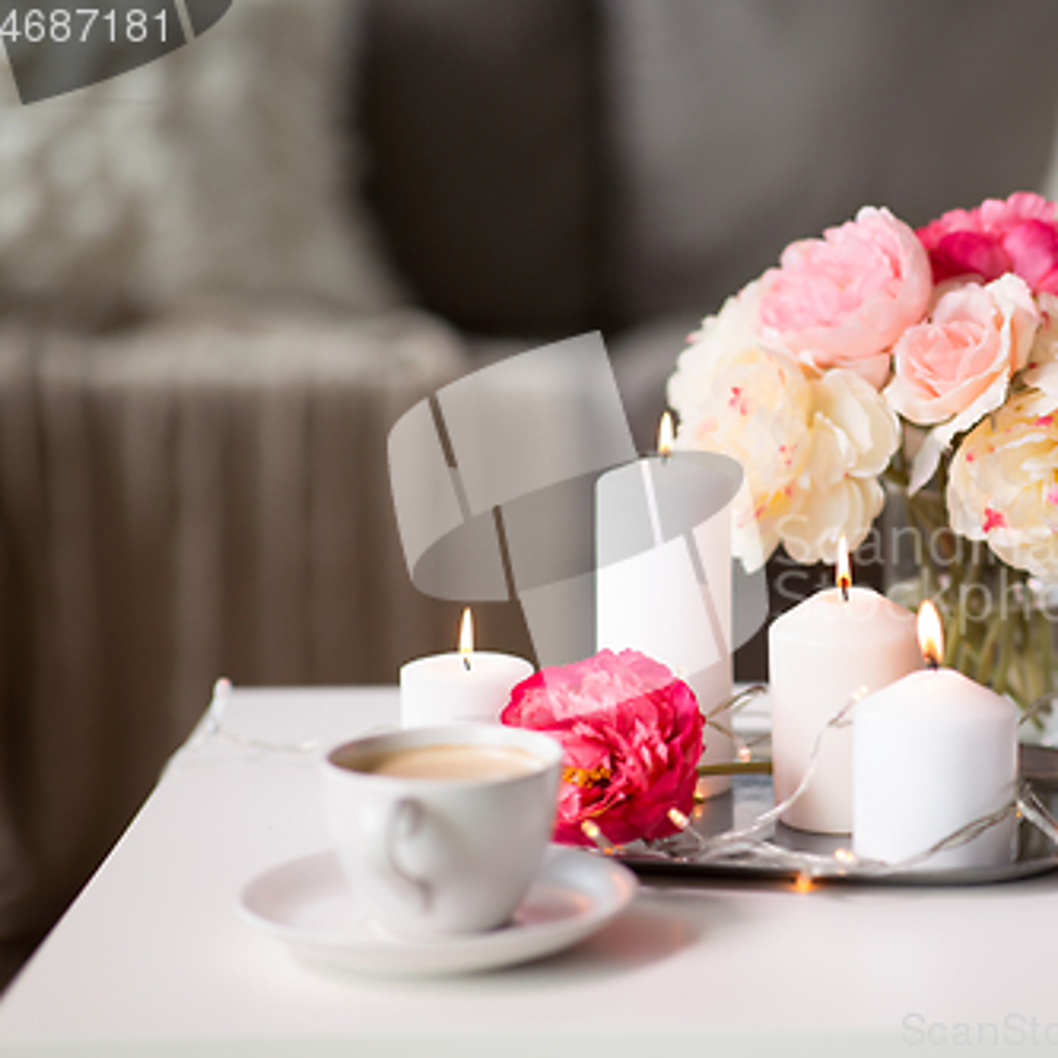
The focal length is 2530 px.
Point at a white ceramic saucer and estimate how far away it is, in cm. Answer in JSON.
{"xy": [376, 951], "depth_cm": 91.3}
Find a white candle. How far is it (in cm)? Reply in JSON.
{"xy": [671, 576], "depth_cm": 114.4}
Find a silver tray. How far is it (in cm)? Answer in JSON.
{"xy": [1043, 773], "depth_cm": 116.8}
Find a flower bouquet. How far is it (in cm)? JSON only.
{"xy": [999, 411], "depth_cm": 114.3}
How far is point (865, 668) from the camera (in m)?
1.090
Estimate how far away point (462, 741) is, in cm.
96.3
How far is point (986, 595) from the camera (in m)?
1.264
